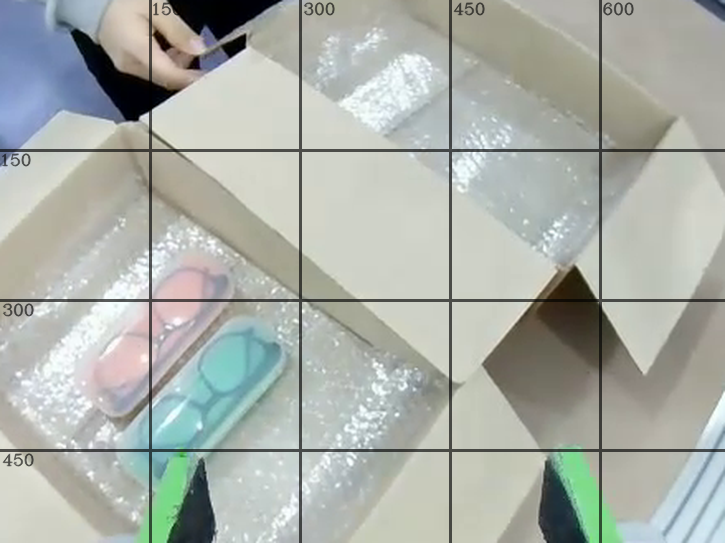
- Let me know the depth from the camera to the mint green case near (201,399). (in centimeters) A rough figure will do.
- Roughly 45 cm.
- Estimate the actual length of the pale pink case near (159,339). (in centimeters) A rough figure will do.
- Roughly 16 cm at its longest.
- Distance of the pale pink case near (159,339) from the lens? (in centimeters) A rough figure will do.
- The pale pink case near (159,339) sits about 51 cm away.
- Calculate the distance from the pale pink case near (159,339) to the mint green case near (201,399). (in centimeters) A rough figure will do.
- They're about 9 cm apart.
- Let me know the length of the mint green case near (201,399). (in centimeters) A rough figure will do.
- About 16 cm, I think.
